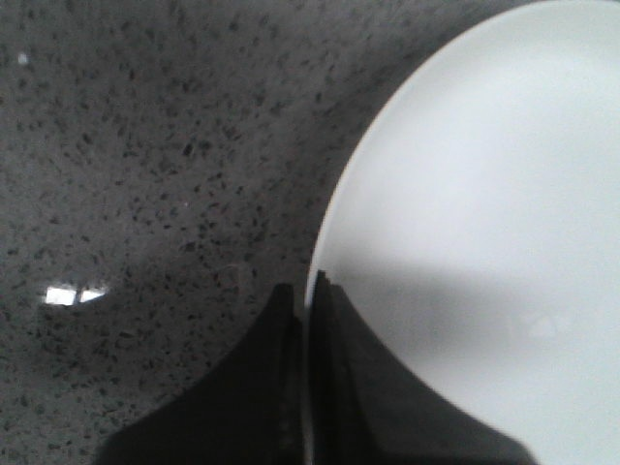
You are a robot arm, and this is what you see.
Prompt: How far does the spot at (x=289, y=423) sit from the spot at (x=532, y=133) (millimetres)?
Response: about 134 millimetres

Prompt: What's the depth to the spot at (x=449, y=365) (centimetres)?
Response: about 16.2 centimetres

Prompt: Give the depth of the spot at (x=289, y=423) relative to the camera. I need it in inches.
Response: about 2.8 inches

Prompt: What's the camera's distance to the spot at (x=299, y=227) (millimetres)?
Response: about 151 millimetres

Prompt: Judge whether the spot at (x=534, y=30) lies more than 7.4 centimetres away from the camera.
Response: yes

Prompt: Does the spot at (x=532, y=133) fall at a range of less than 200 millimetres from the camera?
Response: yes

